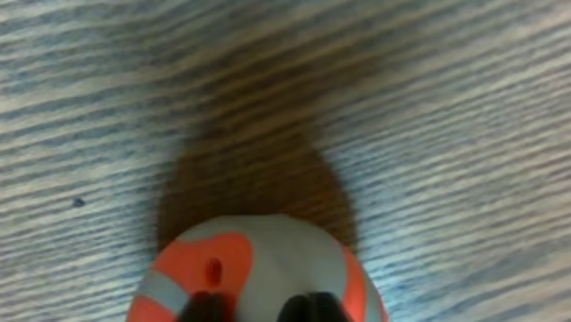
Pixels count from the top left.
Q1. Range to the spot at pixel column 350, row 193 (mm)?
A1. 130

Q2. Depth check: which is nearer the camera, the spot at pixel column 561, row 197 or the spot at pixel column 317, row 240?
A2. spot at pixel column 317, row 240

Q3. How far is the spot at pixel column 25, row 201 from me, looking through this camera (mm)?
A3. 128

